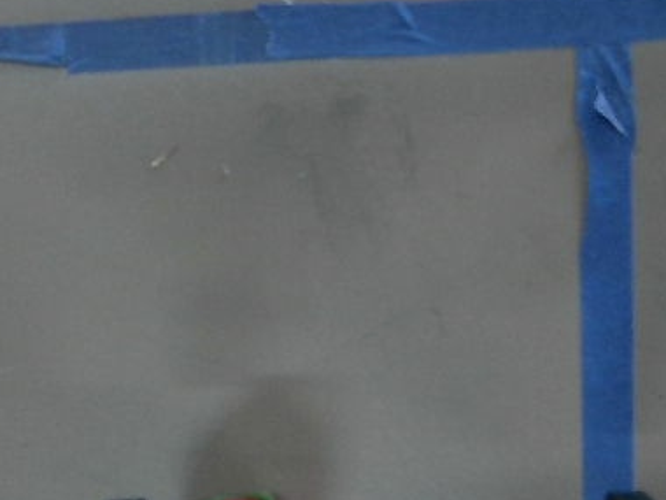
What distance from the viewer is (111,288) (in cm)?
16.5

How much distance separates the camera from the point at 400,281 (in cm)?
16.1

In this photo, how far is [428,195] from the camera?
15.8cm

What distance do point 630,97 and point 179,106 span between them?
85mm

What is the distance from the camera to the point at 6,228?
16.4 centimetres

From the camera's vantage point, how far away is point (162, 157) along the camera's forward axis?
0.523 ft

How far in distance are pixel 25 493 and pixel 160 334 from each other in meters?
0.05

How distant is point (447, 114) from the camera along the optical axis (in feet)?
0.51

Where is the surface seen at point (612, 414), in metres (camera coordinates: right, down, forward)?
(0.055, 0.033, 0.164)

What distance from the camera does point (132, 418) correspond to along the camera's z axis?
0.17 metres

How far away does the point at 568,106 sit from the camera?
0.502 feet

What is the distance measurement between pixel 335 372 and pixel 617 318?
56mm

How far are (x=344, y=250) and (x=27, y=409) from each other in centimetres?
7.6

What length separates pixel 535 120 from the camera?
154mm

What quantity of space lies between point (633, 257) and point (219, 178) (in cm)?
8.1

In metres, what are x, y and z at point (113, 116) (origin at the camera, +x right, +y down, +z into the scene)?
(-0.043, -0.026, 0.158)

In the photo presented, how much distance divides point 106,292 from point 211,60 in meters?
0.05

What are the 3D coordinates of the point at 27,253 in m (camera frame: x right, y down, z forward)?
(-0.062, 0.001, 0.165)
